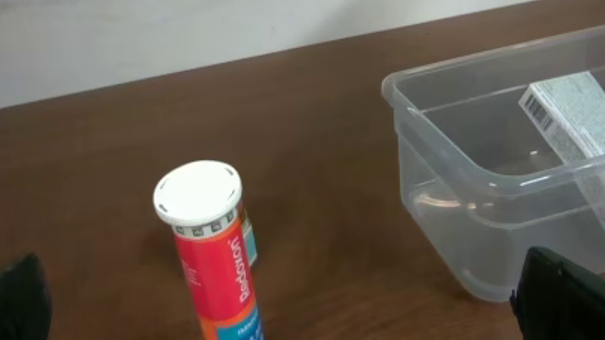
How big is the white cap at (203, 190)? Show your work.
Physical size ≈ 3.3 cm
Edge pixels: (155, 207), (238, 179)
Size in pixels = √((238 - 155)² + (207 - 179)²) = 88 px
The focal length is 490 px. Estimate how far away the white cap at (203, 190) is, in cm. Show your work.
Distance from the camera = focal length × physical size / size in pixels = 490 × 3.3 / 88 = 18.4 cm
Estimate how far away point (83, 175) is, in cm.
44.6
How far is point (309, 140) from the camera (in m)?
0.456
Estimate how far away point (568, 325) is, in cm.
7.9
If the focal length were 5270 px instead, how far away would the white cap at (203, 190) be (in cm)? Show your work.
Distance from the camera = focal length × physical size / size in pixels = 5270 × 3.3 / 88 = 197.6 cm
